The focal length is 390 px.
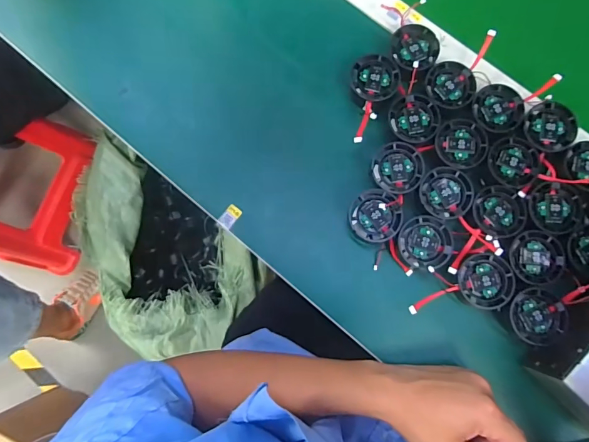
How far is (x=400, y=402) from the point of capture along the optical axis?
0.342 metres

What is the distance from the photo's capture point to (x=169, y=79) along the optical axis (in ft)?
1.592

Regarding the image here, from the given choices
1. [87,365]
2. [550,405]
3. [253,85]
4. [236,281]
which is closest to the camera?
[550,405]

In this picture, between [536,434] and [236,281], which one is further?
[236,281]

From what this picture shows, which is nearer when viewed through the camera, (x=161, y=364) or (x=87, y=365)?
(x=161, y=364)

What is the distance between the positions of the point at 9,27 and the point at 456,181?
0.561m

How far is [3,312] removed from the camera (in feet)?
2.570

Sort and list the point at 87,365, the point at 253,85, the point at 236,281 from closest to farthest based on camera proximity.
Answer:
the point at 253,85 → the point at 236,281 → the point at 87,365

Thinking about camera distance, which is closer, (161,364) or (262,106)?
(161,364)

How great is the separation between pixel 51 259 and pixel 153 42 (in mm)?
881

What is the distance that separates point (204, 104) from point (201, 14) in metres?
0.121

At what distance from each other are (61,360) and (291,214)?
0.993 meters

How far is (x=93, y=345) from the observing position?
1.136 m

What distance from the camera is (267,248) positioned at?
1.504ft

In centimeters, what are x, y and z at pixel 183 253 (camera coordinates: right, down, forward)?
(-26.7, 7.8, 97.7)

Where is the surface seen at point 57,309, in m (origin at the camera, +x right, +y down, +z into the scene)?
(-0.604, 0.227, 1.050)

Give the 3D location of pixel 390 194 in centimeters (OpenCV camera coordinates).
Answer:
(9.7, -2.7, 38.9)

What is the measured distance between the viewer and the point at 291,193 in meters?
0.455

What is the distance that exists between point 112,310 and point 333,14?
73.4cm

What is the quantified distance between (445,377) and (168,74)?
452 mm

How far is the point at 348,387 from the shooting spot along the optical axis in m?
0.354

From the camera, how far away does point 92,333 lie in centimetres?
114.5

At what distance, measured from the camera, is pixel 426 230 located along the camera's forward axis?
384 millimetres
